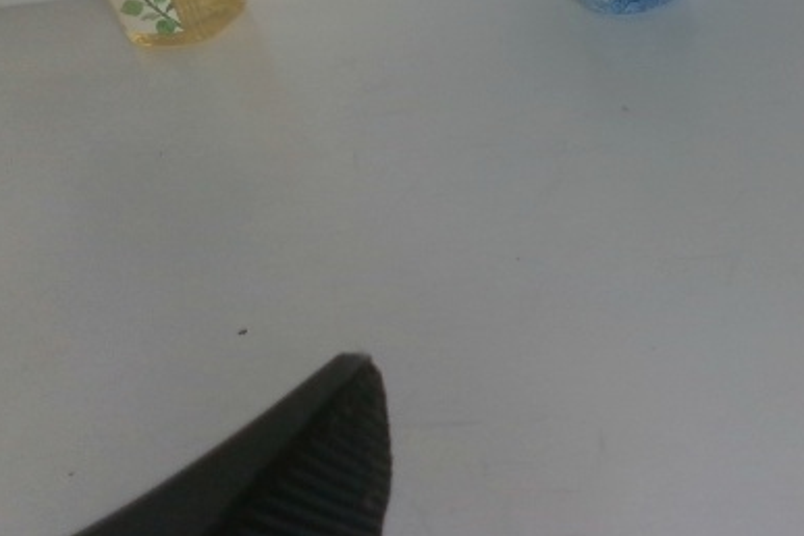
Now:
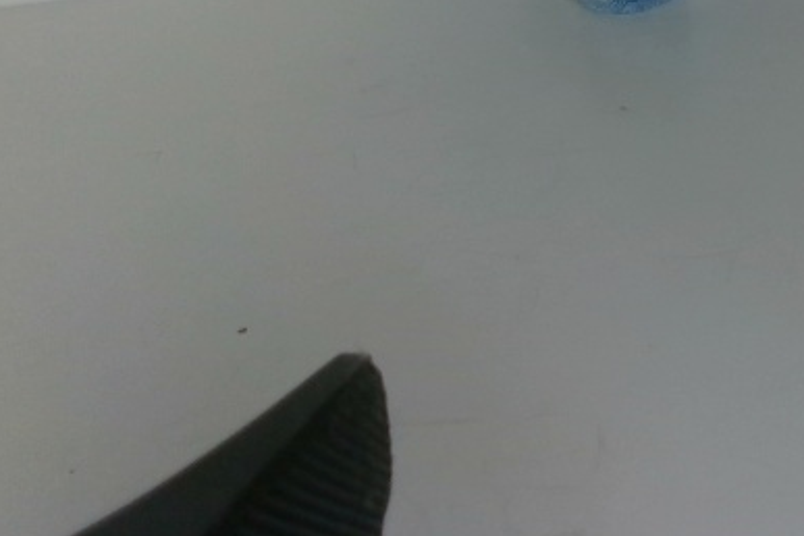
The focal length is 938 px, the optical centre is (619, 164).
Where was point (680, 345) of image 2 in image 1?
[681, 347]
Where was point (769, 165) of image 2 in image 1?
[771, 165]
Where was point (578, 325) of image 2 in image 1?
[579, 326]
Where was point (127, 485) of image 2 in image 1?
[127, 486]
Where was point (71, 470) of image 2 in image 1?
[71, 471]
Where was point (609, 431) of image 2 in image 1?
[610, 432]
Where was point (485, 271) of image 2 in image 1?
[485, 271]
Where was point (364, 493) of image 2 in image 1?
on the gripper
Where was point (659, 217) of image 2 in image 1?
[661, 217]
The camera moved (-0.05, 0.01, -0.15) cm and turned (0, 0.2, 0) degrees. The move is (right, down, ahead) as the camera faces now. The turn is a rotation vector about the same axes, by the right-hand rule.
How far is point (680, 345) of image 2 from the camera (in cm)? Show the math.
In image 1: (681, 347)
Lens distortion: small
Corrected for the turn = (681, 347) rotated by (0, -0.2, 0) degrees = (678, 347)
Disparity in x = 678 - 680 = -2 px, too small to triangulate
Depth by eye ~ 31.5 cm
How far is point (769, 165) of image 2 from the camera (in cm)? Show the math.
In image 1: (771, 165)
Lens distortion: small
Corrected for the turn = (771, 165) rotated by (0, -0.2, 0) degrees = (768, 165)
Disparity in x = 768 - 769 = -1 px, too small to triangulate
Depth by eye ~ 38.9 cm
